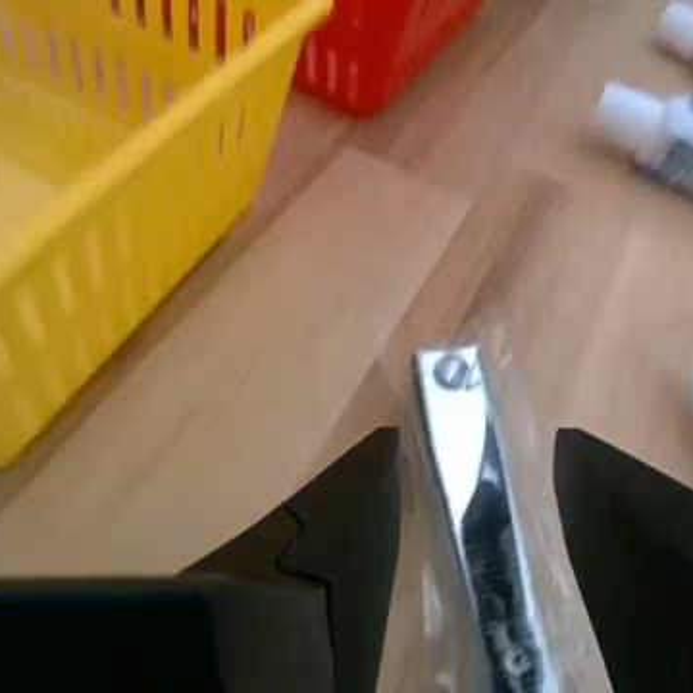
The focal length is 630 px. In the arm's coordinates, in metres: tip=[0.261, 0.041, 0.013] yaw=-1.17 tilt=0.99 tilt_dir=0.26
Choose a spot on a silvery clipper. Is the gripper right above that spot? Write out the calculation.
Silvery clipper: at (480, 549)
Going straight down, the gripper lands at: (457, 500)
Gap right in the picture ~ 0.005 m
Gap up in the picture ~ -0.009 m
Picture right, in the arm's axes = (cos(yaw), sin(yaw)) = (cos(-1.17), sin(-1.17)) = (0.390, -0.921)
Picture up, in the arm's axes = (-sin(yaw), cos(yaw)) = (0.921, 0.390)
Move = gap right * picture right + gap up * picture up = 0.005 * (0.390, -0.921) + (-0.009) * (0.921, 0.390) = (-0.006, -0.008) m
New position = tip + move = (0.261, 0.041) + (-0.006, -0.008) = (0.255, 0.033) m
Distance to move = sqrt((-0.006)**2 + (-0.008)**2) = 0.010 m
Lined up (within 0.02 m)? 0.010 < 0.02, so yes
